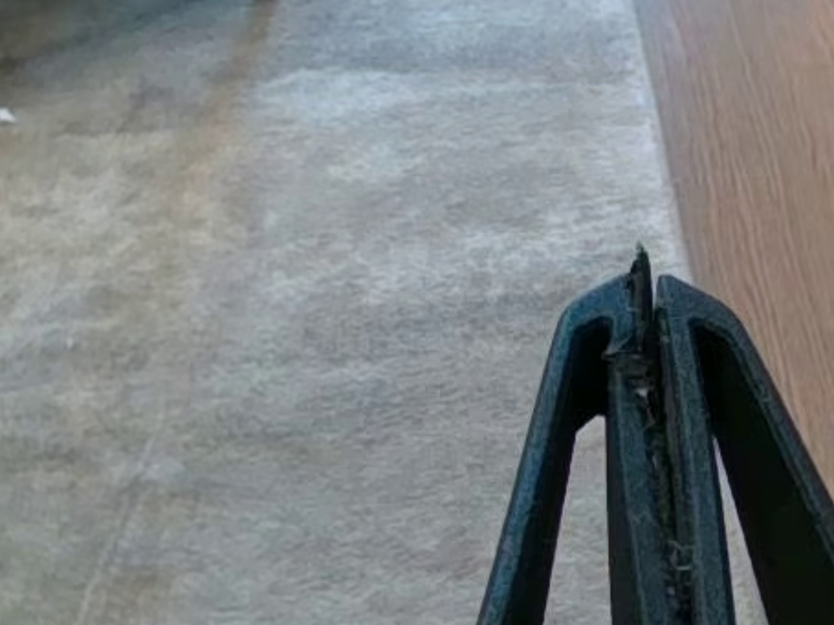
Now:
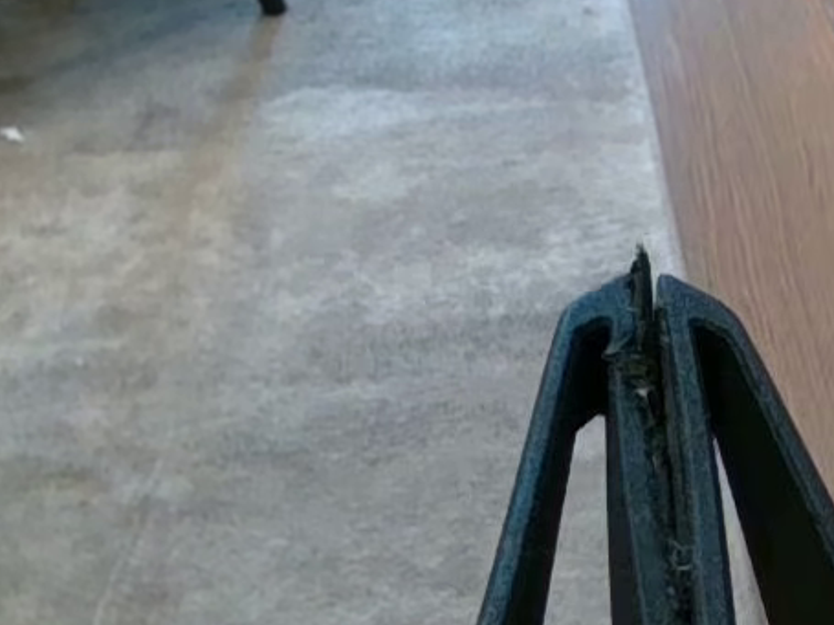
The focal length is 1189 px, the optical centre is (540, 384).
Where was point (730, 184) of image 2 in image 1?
[732, 165]
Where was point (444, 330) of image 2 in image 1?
[441, 311]
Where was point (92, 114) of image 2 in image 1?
[84, 96]
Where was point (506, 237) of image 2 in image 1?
[504, 218]
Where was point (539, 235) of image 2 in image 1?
[538, 216]
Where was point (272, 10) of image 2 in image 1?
out of view
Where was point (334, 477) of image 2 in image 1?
[328, 459]
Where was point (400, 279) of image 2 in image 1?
[396, 260]
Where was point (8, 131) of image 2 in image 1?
out of view
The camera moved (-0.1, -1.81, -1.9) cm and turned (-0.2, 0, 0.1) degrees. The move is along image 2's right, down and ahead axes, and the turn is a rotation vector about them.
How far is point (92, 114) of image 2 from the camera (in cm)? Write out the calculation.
Same point in image 1: (84, 96)
Lens distortion: small
Without the rotation = (84, 96) rotated by (0.2, 0, -0.1) degrees = (83, 92)
Shift in y = 92 - 114 = -22 px
Pixels from centre = 92 - 384 = -292 px
Depth = (focal length * move down - pixels from centre * move ahead) / shift = (1189 * (-1.81) - (-292) * (-1.9)) / (-22) = (-2152.09 - 554.8) / (-22) = -2706.89 / (-22) = 123.0 cm
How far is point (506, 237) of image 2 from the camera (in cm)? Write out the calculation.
Same point in image 1: (504, 218)
Lens distortion: small
Without the rotation = (504, 218) rotated by (0.2, 0, -0.1) degrees = (504, 214)
Shift in y = 214 - 237 = -23 px
Pixels from centre = 214 - 384 = -170 px
Depth = (focal length * move down - pixels from centre * move ahead) / shift = (1189 * (-1.81) - (-170) * (-1.9)) / (-23) = (-2152.09 - 323) / (-23) = -2475.09 / (-23) = 107.6 cm
